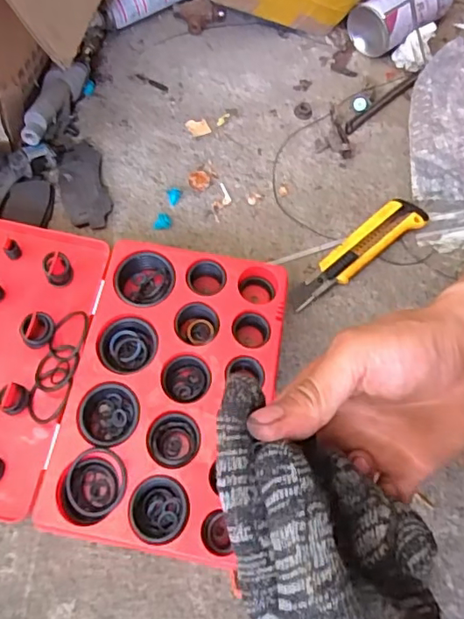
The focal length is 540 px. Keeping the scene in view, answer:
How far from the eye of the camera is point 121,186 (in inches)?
21.83

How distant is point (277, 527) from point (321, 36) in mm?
609

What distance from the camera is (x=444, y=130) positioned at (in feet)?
1.772

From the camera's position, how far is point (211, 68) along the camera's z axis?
62.9 cm

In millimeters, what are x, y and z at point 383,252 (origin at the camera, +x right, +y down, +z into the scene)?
(150, -65, 538)

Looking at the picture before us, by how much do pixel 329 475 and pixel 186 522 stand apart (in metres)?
0.174

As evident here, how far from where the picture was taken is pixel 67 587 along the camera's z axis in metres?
0.439

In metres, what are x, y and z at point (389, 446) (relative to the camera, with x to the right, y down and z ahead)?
(0.086, 0.068, 0.317)

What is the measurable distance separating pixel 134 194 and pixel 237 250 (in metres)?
0.126

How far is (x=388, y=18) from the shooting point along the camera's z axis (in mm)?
598

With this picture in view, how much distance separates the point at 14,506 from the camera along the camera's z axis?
0.442 m

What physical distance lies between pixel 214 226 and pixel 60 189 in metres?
0.164

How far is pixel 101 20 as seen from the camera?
2.000 feet

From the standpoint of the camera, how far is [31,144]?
1.731 ft

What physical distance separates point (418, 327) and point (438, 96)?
0.403 m

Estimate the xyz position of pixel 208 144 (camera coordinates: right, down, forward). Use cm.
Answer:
(-2.6, -19.3, 58.4)

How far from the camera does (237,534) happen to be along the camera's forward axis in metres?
0.263
